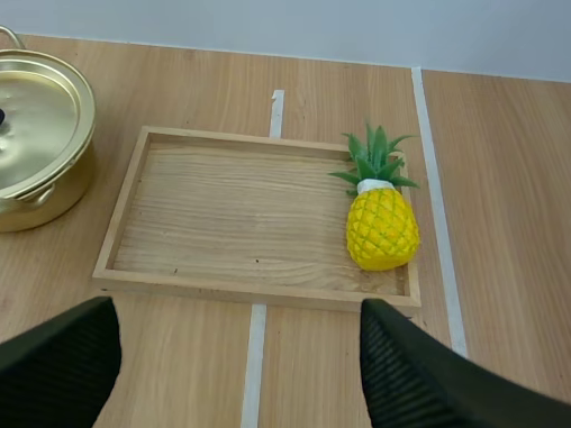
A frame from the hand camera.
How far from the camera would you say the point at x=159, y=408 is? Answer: 32.1 centimetres
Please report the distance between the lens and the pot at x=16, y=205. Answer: 31.2 centimetres
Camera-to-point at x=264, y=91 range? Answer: 49.0 centimetres
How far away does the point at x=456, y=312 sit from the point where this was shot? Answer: 37.1 centimetres
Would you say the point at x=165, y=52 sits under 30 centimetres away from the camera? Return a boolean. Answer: false
